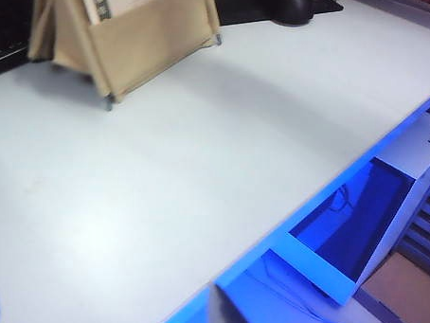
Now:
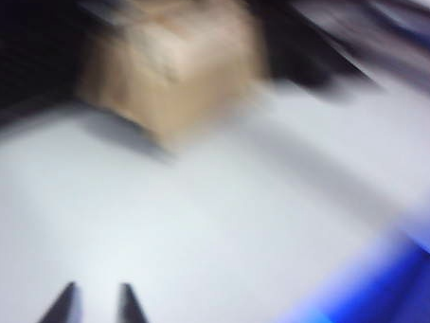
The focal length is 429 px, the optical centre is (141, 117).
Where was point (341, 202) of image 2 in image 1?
[304, 125]
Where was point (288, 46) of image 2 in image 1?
out of view
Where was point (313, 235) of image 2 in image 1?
[277, 159]
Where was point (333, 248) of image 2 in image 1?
[299, 169]
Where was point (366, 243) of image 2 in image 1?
[330, 162]
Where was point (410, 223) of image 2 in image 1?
[374, 138]
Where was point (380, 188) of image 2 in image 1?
[342, 107]
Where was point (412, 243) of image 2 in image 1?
[377, 157]
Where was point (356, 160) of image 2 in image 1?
[318, 84]
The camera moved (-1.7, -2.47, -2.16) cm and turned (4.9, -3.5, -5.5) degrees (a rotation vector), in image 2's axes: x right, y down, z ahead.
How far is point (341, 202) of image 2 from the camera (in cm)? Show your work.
Match in image 1: (304, 125)
Lens distortion: small
Without the rotation = (304, 125) rotated by (-4.9, 3.5, 5.5) degrees = (333, 180)
Shift in y = 180 - 202 = -22 px
Pixels from centre = 180 - 117 = 63 px
Depth = (focal length * move down - pixels from centre * move ahead) / shift = (429 * (-2.47) - 63 * (-2.16)) / (-22) = (-1059.63 - (-136.08)) / (-22) = -923.55 / (-22) = 42.0 cm
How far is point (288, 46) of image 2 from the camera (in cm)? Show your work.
Match in image 1: out of view, so can't triangulate
Depth ≈ 68.7 cm
